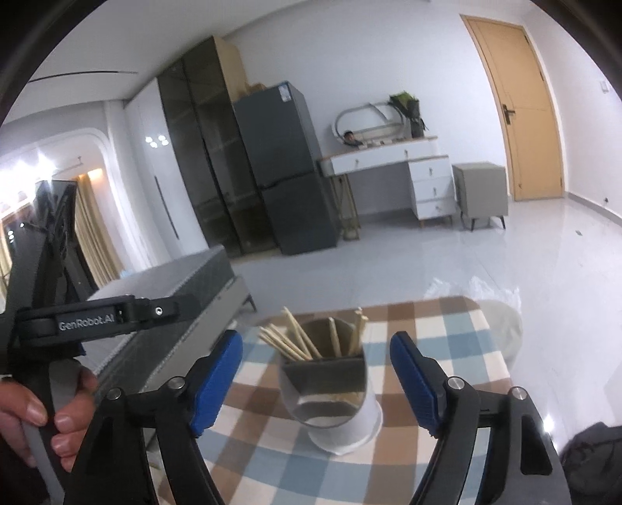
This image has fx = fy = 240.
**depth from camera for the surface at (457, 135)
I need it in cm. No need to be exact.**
168 cm

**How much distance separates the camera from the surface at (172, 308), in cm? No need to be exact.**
14 cm

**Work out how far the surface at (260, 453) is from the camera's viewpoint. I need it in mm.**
296 mm

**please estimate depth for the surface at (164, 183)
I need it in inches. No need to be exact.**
80 in

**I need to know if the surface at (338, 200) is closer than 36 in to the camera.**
nope

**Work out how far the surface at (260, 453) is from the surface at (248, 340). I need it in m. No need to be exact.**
0.32 m

